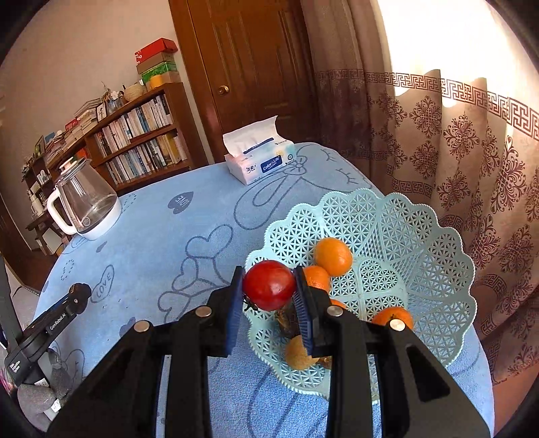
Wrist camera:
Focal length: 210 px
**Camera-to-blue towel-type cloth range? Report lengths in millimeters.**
309 millimeters

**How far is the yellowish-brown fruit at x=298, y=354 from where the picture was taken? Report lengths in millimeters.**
118 millimeters

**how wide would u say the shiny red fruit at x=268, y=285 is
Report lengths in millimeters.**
28 millimeters

